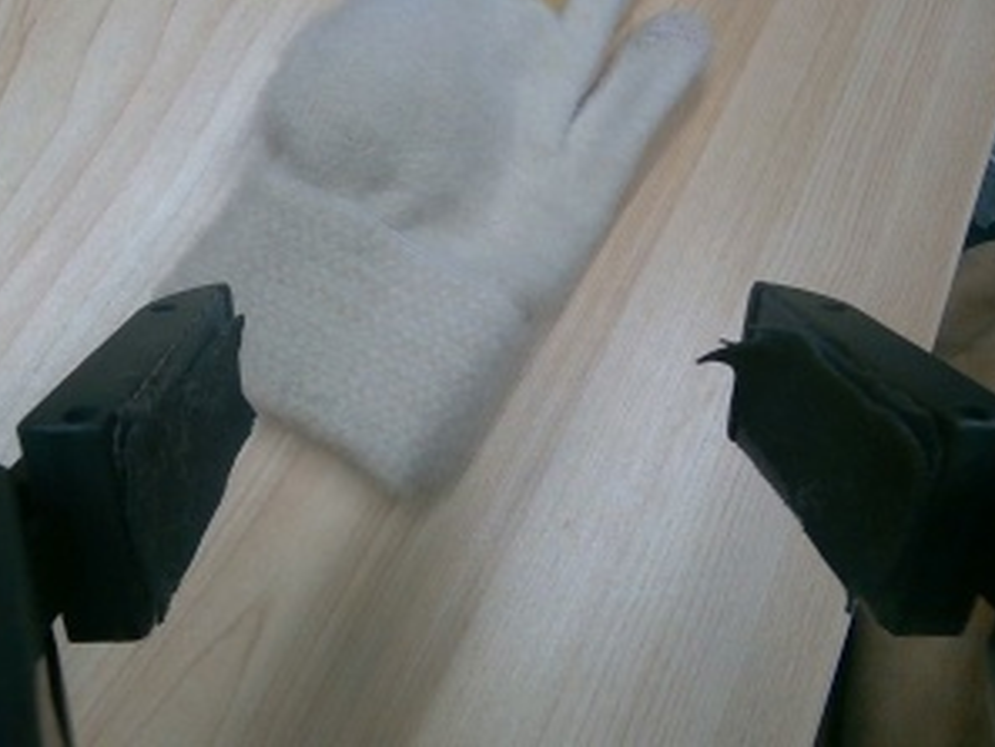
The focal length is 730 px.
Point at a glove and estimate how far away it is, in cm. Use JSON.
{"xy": [400, 239], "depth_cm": 16.7}
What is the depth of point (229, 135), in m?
0.188
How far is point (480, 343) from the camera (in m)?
0.165
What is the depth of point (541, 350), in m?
0.182
